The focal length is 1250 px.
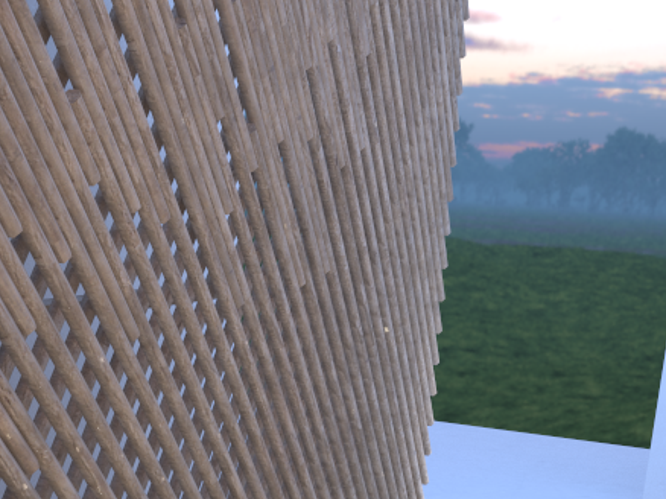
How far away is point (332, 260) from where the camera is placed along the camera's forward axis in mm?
3547

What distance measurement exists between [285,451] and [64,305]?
119 centimetres

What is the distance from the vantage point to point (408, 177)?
427cm

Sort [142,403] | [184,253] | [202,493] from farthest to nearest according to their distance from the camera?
[202,493], [184,253], [142,403]

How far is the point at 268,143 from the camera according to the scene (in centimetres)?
304

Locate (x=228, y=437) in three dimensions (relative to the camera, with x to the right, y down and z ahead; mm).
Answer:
(-242, 409, 2944)

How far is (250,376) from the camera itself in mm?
3030

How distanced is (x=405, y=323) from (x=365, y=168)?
2.34 ft

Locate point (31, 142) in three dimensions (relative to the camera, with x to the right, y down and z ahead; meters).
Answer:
(-0.45, -0.14, 2.08)

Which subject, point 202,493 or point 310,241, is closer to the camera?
point 202,493

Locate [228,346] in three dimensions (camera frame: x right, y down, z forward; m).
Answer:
(-0.23, 0.20, 2.86)

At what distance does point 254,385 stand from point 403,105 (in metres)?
1.39

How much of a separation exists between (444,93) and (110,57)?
96.4 inches

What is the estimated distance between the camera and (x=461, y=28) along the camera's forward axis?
4.77m

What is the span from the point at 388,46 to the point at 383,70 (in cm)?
8

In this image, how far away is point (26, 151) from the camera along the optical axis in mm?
2079

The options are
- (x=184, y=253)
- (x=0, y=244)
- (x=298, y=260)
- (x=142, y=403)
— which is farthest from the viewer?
(x=298, y=260)

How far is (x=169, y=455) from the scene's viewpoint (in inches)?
103

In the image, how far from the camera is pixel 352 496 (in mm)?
3898

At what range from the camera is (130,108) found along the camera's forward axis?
2392mm

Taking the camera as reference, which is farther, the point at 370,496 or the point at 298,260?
the point at 370,496

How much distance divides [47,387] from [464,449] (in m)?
9.01

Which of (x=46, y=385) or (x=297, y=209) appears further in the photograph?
(x=297, y=209)
